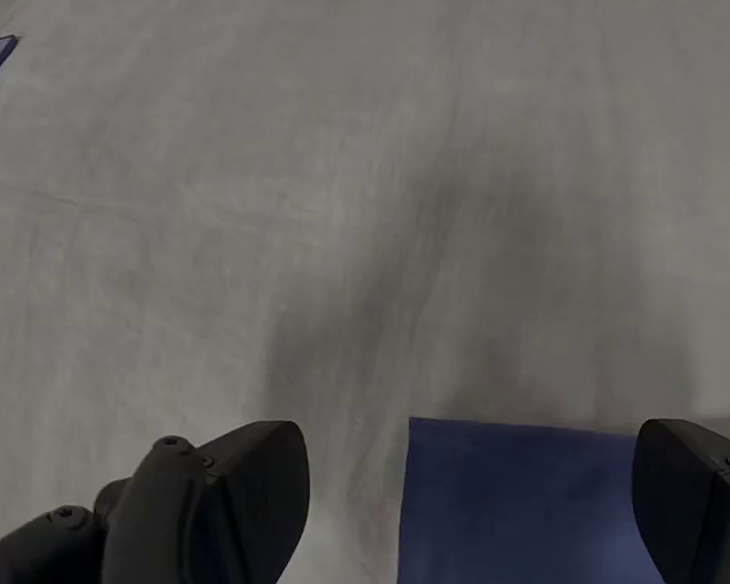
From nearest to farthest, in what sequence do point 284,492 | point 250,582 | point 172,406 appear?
point 250,582, point 284,492, point 172,406

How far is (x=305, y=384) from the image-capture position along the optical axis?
14.3 cm

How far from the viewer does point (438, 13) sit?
0.196 meters

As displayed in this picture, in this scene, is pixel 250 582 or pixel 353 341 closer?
pixel 250 582

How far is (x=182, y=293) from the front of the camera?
164 mm

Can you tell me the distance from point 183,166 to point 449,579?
0.191m

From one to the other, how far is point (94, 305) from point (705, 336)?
0.240m

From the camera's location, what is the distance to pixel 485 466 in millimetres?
122

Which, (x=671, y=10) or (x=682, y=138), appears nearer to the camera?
(x=682, y=138)

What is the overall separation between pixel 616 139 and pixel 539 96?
39mm

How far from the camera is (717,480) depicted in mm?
60

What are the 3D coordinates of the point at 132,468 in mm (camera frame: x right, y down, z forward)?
(-90, 67, 145)

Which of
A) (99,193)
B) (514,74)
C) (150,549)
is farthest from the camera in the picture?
(99,193)

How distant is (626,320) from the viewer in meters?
0.127

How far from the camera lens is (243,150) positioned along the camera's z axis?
18.2cm

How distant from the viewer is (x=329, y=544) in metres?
0.124

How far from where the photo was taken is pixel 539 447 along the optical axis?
4.74 inches

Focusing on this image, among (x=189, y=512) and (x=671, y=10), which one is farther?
(x=671, y=10)

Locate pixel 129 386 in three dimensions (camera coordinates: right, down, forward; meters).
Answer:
(-0.093, 0.038, 0.156)

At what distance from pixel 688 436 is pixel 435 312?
0.280 ft

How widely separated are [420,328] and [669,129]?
0.139 m

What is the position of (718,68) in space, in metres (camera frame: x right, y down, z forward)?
(0.183, -0.116, 0.154)

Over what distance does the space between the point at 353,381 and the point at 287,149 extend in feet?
0.328
